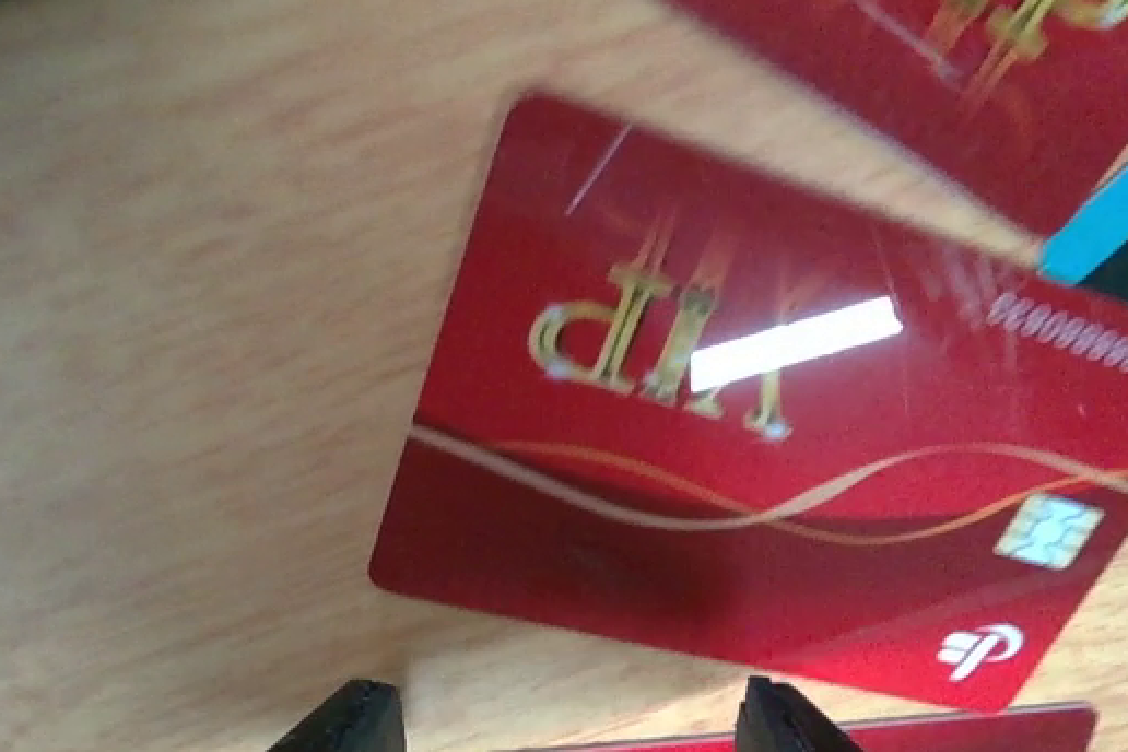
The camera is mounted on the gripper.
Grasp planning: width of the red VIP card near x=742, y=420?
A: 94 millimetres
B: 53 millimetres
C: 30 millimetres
B: 53 millimetres

